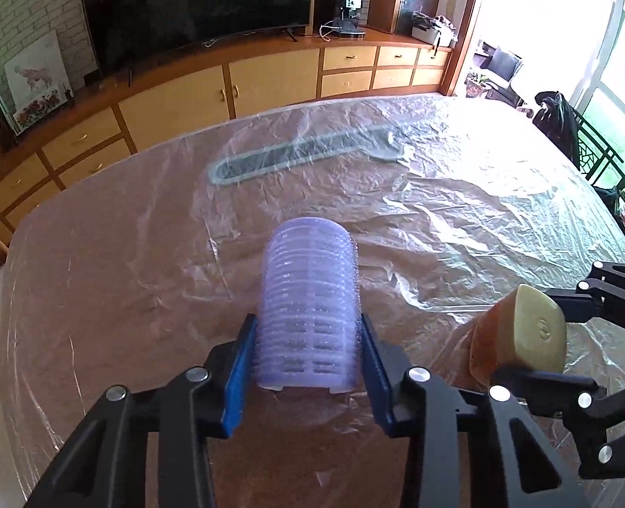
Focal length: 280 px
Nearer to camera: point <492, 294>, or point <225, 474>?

I'd say point <225, 474>.

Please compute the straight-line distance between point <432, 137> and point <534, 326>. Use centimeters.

They're about 19.9 cm apart.

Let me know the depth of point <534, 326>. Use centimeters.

Maybe 9.7 cm.

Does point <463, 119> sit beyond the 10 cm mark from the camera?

Yes

